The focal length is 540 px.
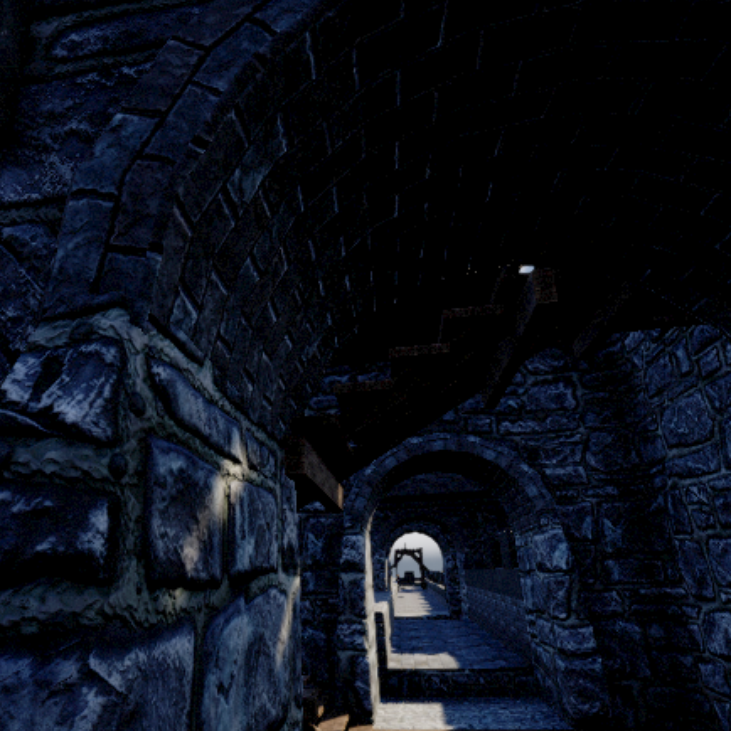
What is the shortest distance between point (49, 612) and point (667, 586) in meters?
9.07

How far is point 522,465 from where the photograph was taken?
8965 mm

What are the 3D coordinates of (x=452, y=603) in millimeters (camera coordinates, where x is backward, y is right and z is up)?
(-26175, 4146, -11740)

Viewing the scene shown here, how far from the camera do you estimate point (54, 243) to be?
148cm

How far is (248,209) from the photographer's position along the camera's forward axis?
1.83 meters

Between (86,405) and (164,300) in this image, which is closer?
(86,405)

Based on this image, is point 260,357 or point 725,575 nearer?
point 260,357

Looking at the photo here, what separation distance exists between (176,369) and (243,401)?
70 cm

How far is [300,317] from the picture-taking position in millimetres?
2681

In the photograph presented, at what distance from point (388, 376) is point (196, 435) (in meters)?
8.20

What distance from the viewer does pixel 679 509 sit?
771 cm

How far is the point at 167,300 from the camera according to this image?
1.46 m

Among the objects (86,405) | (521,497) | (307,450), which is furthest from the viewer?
(521,497)

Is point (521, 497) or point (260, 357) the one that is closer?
point (260, 357)

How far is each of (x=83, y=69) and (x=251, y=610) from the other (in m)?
1.98

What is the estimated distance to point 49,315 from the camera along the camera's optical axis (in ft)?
4.32

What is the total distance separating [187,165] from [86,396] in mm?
702

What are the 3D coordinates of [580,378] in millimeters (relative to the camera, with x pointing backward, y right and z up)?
(-9544, 3583, -261)

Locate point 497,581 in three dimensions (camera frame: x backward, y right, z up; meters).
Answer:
(-12.87, 3.09, -5.19)

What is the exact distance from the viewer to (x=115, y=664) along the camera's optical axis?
103 cm

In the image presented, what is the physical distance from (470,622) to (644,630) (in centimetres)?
1110

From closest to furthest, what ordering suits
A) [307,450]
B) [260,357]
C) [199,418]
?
[199,418], [260,357], [307,450]

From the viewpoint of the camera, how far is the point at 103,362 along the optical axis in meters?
1.22
